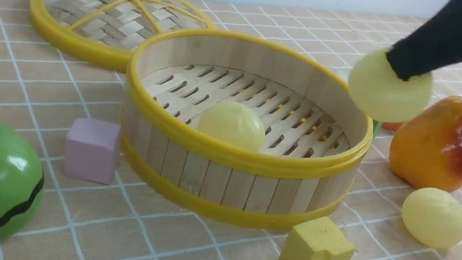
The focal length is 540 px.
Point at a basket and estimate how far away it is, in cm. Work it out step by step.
Pixel: (270, 188)
Edge pixels: (127, 101), (360, 160)
Size in the image = sqrt((360 - 127)^2 + (160 - 101)^2) = 240 px
Physical size: about 19.3 cm
Distance from the camera = focal length * physical size / size in the image = 540 * 19.3 / 240 = 43.4 cm
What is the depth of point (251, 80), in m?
0.572
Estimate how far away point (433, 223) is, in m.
0.450
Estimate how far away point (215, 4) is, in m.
0.808
